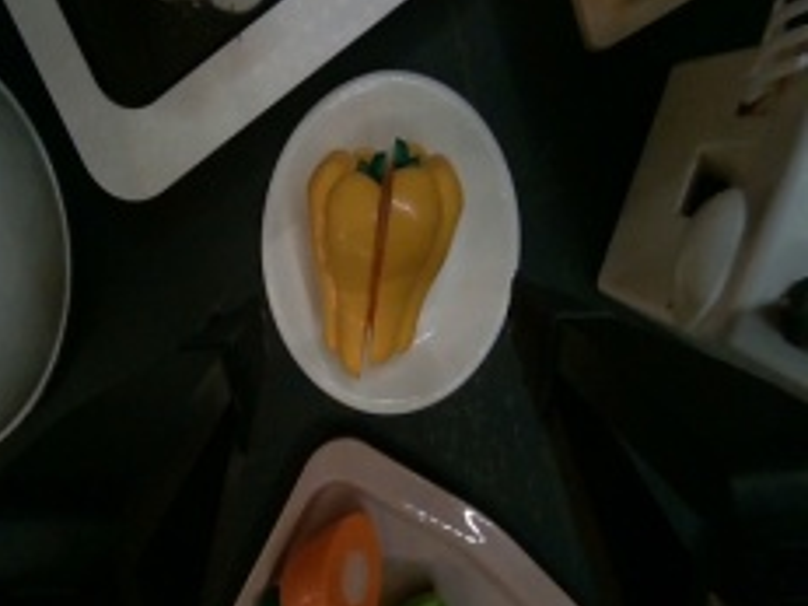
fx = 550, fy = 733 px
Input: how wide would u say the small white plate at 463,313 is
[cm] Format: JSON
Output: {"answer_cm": 10.0}
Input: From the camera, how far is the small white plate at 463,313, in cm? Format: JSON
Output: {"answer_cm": 22.2}
